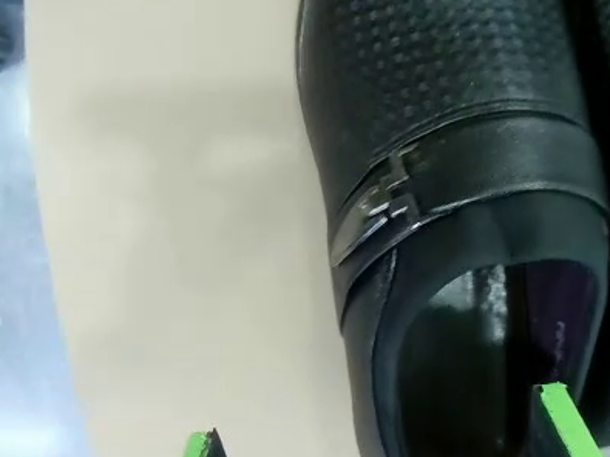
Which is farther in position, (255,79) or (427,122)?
(255,79)

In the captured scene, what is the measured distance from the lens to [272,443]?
246 mm

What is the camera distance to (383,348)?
0.151 m

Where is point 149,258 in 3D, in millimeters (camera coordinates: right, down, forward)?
(-63, 12, 222)

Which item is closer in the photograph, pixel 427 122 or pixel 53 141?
pixel 427 122

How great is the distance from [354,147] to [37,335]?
48.26 inches

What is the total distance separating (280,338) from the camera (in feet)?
0.767

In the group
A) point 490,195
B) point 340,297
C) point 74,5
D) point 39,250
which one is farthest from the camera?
point 39,250

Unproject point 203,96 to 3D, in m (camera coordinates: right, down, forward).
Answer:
(-0.039, -0.051, 0.209)

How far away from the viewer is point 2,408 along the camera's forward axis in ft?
4.028

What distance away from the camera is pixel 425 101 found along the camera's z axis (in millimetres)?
147

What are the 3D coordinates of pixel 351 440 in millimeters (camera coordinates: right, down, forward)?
(22, 99, 248)

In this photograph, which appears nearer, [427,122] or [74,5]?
[427,122]

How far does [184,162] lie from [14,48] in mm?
1047

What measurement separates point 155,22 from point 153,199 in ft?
0.230

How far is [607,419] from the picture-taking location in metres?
0.171

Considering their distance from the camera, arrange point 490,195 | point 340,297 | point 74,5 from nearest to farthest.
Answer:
point 490,195, point 340,297, point 74,5

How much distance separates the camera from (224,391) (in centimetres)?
23.8

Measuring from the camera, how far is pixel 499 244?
124mm

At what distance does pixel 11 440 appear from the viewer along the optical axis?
1.253 metres

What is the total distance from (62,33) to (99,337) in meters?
0.129

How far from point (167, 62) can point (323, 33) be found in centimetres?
6.5

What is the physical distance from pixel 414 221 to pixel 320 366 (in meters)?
0.118
